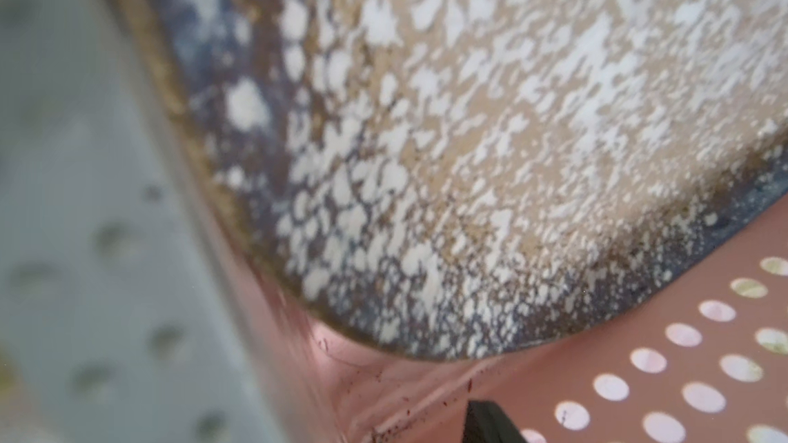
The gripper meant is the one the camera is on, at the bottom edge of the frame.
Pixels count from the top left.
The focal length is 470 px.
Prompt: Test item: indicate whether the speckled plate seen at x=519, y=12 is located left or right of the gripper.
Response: The speckled plate seen at x=519, y=12? right.

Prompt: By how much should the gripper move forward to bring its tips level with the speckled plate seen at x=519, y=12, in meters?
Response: 0.013 meters in the pointing direction.

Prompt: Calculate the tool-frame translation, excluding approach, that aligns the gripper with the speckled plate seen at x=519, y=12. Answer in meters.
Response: Go 0.028 meters to the right and 0.075 meters up.

